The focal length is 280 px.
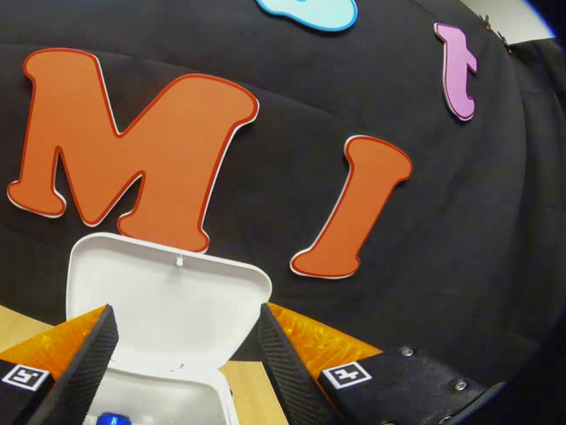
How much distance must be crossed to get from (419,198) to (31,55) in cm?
70.7

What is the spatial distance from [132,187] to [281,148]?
212mm

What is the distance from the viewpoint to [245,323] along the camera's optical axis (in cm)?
24.8

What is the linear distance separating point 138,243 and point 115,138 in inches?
7.75

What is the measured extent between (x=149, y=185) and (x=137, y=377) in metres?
0.281

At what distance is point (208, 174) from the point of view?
0.350m

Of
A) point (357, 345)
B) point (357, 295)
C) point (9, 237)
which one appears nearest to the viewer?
point (357, 345)

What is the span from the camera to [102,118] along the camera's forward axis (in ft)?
0.899

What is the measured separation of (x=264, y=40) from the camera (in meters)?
0.311

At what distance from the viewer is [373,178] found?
44.2 centimetres

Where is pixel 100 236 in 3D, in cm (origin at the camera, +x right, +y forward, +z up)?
(-13.3, 17.3, -2.3)

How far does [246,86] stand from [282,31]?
11.4 centimetres

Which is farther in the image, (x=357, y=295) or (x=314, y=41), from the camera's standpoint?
(x=357, y=295)

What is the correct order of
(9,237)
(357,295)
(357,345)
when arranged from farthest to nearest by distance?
(357,295) > (9,237) > (357,345)

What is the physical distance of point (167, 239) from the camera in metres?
0.369

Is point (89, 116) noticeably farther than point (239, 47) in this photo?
No

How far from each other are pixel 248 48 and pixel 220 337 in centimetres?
39.2

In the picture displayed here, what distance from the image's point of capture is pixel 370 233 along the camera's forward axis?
0.491m

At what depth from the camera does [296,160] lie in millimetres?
388

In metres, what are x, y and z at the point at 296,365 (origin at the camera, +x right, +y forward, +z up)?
(0.011, 0.091, -0.065)

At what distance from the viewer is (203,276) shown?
8.43 inches

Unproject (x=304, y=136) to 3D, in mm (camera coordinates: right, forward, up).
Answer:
(35, 378, 117)

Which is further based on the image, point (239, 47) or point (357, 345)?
point (239, 47)
